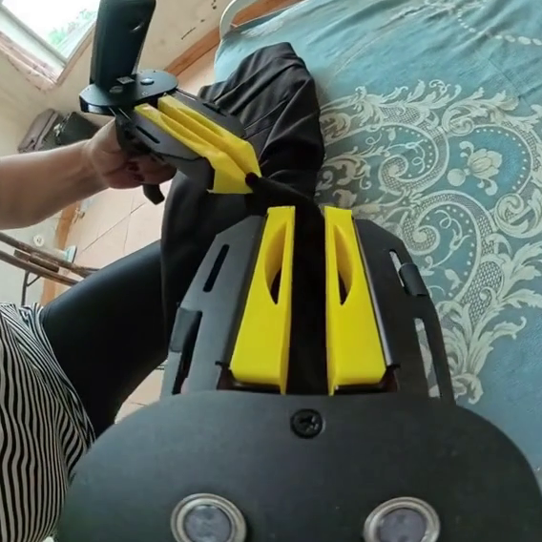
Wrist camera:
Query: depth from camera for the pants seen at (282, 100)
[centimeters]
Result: approximately 34 centimeters
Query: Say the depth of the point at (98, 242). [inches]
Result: approximately 96 inches
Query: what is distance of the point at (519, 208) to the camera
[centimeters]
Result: approximately 19 centimeters
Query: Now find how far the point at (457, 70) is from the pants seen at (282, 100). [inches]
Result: approximately 11 inches
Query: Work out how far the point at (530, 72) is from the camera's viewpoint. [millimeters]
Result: approximately 173 millimeters
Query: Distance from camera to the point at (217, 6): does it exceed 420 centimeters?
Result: no
